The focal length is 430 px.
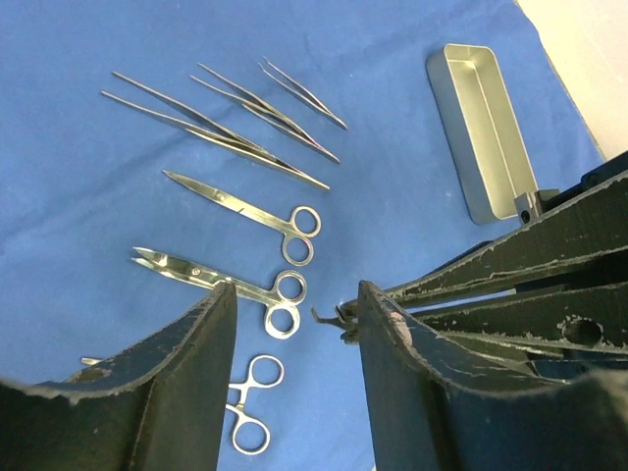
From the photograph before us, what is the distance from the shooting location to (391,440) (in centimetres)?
9.0

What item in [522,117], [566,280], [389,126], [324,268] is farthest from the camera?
[522,117]

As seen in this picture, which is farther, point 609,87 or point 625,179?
point 609,87

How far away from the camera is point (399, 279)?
39.8 centimetres

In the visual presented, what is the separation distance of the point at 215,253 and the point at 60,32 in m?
0.195

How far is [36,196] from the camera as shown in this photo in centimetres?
27.0

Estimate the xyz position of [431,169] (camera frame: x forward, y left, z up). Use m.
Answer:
(0.448, -0.122, 0.069)

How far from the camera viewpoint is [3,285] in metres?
0.251

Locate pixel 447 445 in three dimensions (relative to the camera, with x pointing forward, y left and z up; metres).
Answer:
(0.058, -0.018, -0.029)

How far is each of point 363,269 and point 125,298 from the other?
0.650 feet

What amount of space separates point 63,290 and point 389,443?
0.820 feet

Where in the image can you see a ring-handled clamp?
[244, 395]

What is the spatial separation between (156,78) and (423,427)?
33.2 cm

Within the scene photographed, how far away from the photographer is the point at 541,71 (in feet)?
1.932

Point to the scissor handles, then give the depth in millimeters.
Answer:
[295,292], 345 millimeters

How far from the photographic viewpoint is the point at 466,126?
1.490 feet

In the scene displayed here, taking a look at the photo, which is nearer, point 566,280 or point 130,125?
point 566,280

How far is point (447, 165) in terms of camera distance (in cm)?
46.1

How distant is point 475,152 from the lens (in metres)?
0.451
